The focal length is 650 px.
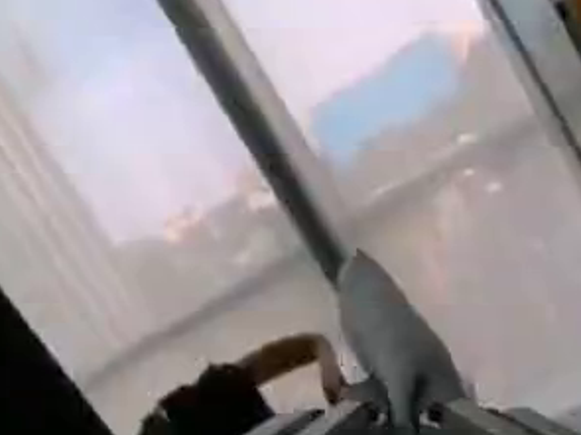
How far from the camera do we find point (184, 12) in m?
1.808

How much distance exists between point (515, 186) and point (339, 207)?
1.571 feet

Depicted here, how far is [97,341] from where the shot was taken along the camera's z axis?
2099mm

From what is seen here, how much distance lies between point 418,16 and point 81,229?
1163mm

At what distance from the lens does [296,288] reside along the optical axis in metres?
1.907

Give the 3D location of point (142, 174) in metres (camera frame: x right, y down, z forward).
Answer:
(-0.422, -0.125, 1.947)

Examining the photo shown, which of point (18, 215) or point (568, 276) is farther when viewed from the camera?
point (18, 215)

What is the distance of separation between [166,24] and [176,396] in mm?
1005

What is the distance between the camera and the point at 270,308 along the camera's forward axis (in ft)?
6.370

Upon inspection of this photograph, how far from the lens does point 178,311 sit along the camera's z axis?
201.6cm

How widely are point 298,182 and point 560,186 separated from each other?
0.704 meters

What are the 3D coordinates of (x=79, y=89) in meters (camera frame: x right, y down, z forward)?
(-0.594, -0.364, 1.934)

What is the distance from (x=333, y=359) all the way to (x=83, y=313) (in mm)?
956

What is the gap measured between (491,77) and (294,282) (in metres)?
0.793

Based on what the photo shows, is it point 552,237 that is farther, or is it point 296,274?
point 296,274

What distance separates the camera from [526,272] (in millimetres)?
1700

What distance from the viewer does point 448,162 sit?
170.0 centimetres

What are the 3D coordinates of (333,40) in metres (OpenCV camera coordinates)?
(0.118, -0.466, 1.719)

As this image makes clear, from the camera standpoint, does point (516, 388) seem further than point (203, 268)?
No

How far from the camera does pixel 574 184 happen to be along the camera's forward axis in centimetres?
161.4

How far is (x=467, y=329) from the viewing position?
5.849 ft
